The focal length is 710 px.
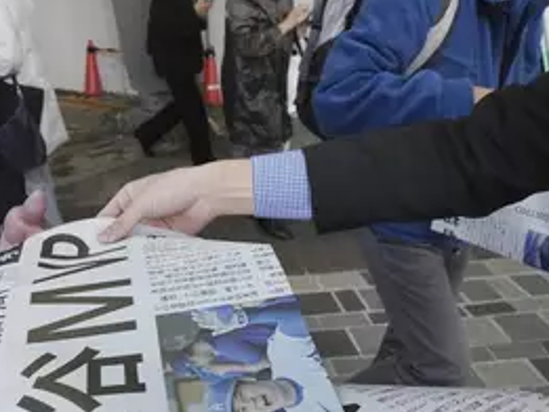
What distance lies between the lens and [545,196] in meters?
1.76

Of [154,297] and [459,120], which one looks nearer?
[154,297]

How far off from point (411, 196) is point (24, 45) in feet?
10.1

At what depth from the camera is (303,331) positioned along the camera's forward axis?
76 cm

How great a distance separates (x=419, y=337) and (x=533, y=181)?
107cm

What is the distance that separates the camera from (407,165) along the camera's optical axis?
100cm

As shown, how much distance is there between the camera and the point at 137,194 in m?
0.97

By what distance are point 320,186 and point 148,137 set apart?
5.15 meters

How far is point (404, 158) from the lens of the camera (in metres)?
1.00

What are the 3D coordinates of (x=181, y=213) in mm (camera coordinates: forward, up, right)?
(984, -11, -130)

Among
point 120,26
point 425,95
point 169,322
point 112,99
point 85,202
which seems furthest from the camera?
point 112,99

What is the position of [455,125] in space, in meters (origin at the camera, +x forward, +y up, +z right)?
(1.02, 0.11, 0.24)

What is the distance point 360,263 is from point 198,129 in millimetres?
2147

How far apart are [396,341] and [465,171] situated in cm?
123

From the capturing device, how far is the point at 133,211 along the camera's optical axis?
3.11ft

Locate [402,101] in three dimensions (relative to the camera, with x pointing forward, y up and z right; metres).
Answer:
(1.67, 0.23, 0.28)

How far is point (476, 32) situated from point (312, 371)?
1.33m

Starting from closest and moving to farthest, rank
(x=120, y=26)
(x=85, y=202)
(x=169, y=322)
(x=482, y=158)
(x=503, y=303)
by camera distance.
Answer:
1. (x=169, y=322)
2. (x=482, y=158)
3. (x=503, y=303)
4. (x=85, y=202)
5. (x=120, y=26)

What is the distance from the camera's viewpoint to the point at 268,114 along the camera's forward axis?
14.6 feet

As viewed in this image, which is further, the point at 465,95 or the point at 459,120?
the point at 465,95

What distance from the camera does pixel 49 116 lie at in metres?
3.74

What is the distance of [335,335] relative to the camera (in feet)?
10.1

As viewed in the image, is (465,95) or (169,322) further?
(465,95)
